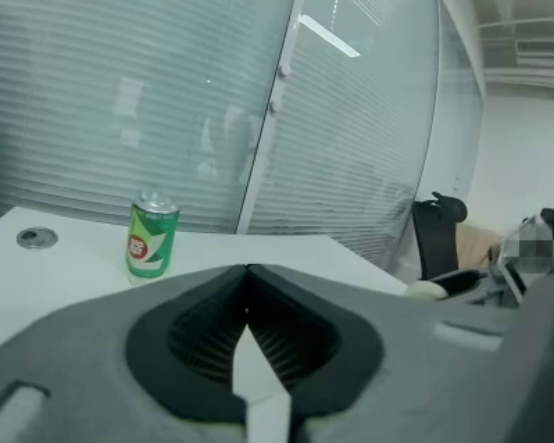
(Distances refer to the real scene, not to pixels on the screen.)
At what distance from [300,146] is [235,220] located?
279mm

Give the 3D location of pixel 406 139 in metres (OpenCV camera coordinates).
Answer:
(0.642, -0.363, 0.900)

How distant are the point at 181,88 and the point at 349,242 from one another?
2.779 ft

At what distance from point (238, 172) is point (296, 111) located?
235 mm

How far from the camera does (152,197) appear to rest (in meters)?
0.24

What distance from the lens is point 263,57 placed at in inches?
16.08

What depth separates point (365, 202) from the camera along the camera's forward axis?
0.87 metres

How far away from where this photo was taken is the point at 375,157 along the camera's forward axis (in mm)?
799

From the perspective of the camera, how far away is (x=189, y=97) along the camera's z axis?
1.215 ft

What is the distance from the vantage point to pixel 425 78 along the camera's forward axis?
2.812ft

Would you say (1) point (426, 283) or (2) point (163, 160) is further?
(2) point (163, 160)

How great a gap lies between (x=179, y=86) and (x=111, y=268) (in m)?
0.37

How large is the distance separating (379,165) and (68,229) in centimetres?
100.9

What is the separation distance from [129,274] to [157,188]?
0.752 ft

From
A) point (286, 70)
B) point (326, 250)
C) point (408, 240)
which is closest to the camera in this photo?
point (286, 70)

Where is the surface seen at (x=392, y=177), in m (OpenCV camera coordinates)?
(0.550, -0.187, 0.932)

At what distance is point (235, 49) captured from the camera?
0.37 metres

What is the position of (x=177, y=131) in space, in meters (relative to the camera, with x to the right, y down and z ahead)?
(-0.216, -0.189, 0.389)

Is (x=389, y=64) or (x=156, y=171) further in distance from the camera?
(x=389, y=64)

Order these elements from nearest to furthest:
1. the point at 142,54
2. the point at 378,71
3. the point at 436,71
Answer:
the point at 142,54
the point at 378,71
the point at 436,71

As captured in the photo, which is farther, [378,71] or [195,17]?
[378,71]

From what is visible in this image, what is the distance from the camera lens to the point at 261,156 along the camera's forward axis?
0.51 m

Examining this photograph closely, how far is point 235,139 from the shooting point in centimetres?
46.7
